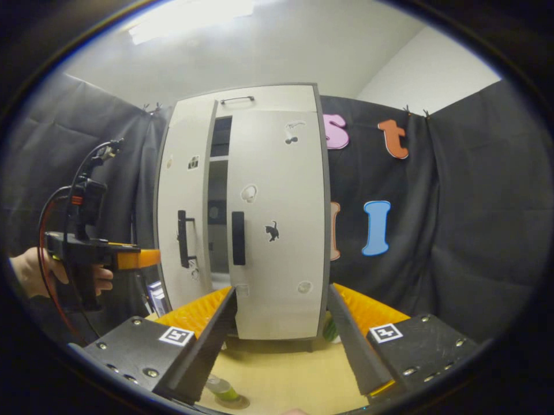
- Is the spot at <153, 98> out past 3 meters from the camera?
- No.
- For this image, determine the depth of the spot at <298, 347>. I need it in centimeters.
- Approx. 56.1 centimeters.
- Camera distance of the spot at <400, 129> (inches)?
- Approx. 32.8 inches.
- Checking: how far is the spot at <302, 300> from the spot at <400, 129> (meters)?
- Approx. 1.129 meters.
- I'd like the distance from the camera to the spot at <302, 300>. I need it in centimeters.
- Approx. 46.3 centimeters.
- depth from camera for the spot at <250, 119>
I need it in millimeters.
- Approx. 485 millimeters.
